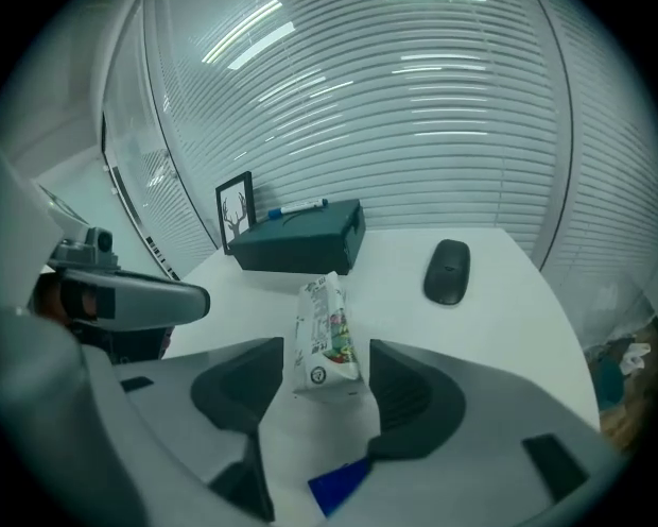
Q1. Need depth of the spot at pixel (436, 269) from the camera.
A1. around 170 millimeters

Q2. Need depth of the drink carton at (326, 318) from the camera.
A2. around 110 millimeters

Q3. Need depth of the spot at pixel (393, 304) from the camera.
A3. around 169 millimeters

